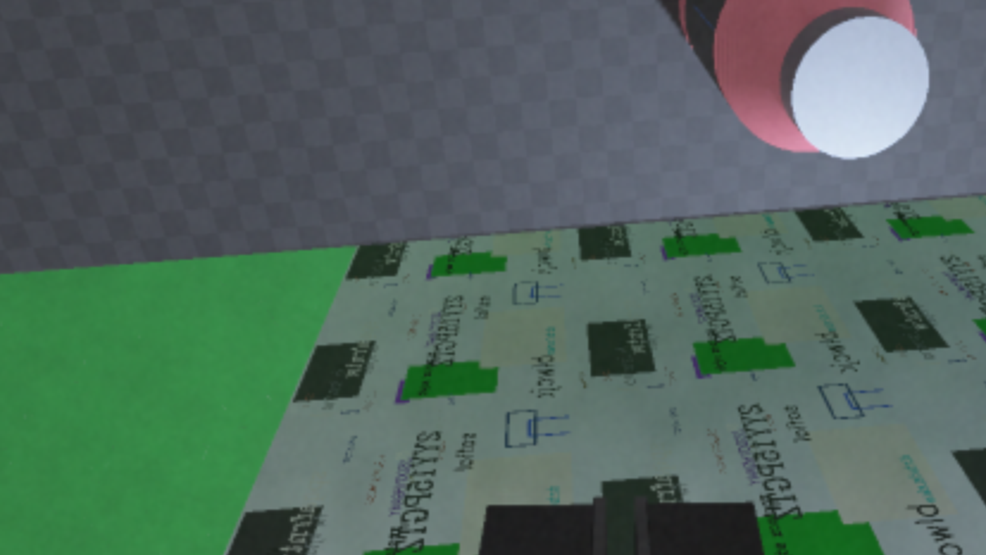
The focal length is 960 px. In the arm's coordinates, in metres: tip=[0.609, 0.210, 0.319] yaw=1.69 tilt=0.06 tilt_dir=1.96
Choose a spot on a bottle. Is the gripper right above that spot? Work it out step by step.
Bottle: at (803, 39)
Where the gripper would land: (569, 88)
Gap right in the picture ~ 0.050 m
Gap up in the picture ~ 0.035 m
Picture right, in the arm's axes = (cos(yaw), sin(yaw)) = (cos(1.69), sin(1.69)) = (-0.119, 0.993)
Picture up, in the arm's axes = (-sin(yaw), cos(yaw)) = (-0.993, -0.119)
Move = gap right * picture right + gap up * picture up = 0.050 * (-0.119, 0.993) + 0.035 * (-0.993, -0.119) = (-0.041, 0.045) m
Goal = tip + move = (0.609, 0.210) + (-0.041, 0.045) = (0.568, 0.255) m
Distance to move = sqrt((-0.041)**2 + 0.045**2) = 0.061 m
Lined up (within 0.02 m)? 0.061 >= 0.02, so no
